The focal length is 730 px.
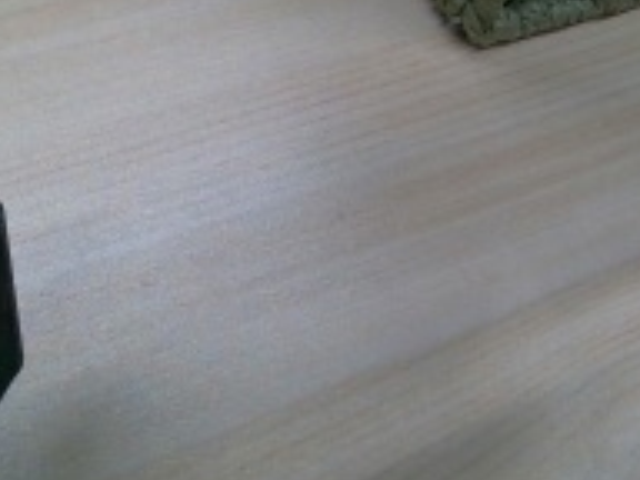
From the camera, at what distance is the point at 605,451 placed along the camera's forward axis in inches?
5.24

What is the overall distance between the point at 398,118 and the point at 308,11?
34 mm

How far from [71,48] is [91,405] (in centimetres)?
7.7

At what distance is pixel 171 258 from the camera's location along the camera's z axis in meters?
0.14

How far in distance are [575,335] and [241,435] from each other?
67mm

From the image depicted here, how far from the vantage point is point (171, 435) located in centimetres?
12.4

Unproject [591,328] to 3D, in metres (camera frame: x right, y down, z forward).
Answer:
(0.054, 0.017, 0.143)

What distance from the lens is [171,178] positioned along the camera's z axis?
0.14m

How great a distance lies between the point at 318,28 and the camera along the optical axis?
165 mm

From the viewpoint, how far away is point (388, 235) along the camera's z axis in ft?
0.48

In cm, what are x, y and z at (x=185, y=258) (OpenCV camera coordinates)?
(-2.6, 0.3, 13.8)

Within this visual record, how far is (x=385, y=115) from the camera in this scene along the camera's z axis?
15.8 cm

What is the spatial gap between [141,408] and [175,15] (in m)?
0.09

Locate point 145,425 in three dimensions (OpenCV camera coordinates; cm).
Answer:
(-3.0, 3.2, 12.4)

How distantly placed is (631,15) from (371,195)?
8.8 centimetres

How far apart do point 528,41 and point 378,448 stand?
103mm

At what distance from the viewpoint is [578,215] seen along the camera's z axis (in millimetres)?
154

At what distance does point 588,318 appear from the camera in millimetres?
144
